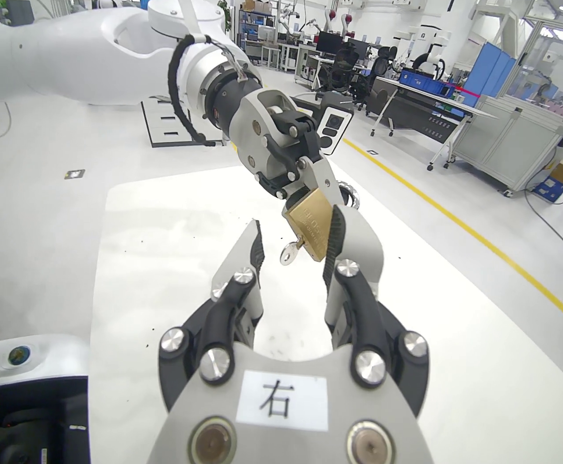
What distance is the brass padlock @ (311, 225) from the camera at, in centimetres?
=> around 17.0 centimetres
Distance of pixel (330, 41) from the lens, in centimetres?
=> around 409.7 centimetres
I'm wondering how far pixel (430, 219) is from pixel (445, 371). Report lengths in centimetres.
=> around 188.1 centimetres
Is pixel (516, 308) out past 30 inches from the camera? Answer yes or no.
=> yes
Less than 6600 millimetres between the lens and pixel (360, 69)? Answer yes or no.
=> yes
